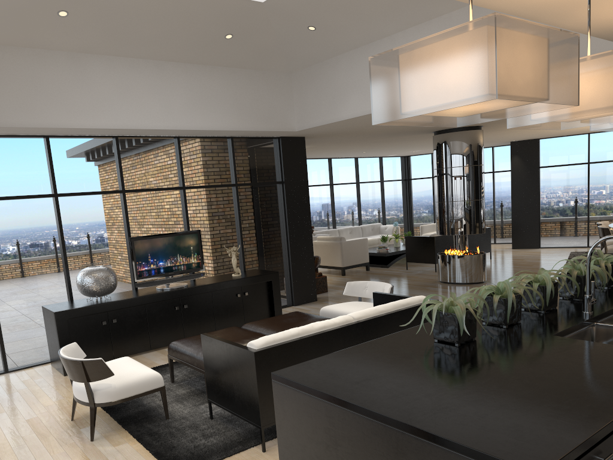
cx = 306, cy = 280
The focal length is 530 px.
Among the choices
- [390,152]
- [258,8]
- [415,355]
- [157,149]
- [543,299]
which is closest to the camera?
[415,355]

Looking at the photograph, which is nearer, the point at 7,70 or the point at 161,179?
the point at 7,70

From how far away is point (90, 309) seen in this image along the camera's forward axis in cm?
605

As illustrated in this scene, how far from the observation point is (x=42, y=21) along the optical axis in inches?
206

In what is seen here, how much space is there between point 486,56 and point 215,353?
10.1ft

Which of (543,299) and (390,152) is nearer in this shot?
(543,299)

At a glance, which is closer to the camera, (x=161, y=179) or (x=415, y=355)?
(x=415, y=355)

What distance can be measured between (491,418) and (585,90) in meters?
1.59

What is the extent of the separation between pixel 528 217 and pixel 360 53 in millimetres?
8583

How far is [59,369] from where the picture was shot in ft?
19.9

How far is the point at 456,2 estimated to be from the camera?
5.32 metres

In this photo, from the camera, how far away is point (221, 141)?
25.6ft

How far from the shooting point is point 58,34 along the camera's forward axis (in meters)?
5.50

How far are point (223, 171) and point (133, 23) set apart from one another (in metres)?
2.57

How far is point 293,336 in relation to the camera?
394cm

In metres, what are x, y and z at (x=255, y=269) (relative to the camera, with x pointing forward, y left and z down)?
(8.03, 0.77, -0.16)

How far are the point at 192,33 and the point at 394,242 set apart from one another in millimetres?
8135

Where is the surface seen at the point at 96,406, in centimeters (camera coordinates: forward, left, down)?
(421, 167, 100)

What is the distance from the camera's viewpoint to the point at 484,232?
9352 millimetres

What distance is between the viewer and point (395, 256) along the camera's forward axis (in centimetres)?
1251

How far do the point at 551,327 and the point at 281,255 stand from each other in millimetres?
6305

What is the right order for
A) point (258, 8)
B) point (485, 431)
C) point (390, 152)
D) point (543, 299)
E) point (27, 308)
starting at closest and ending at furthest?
point (485, 431) → point (543, 299) → point (258, 8) → point (27, 308) → point (390, 152)

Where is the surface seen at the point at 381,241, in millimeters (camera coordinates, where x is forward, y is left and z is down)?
(12999, -1833, -973)
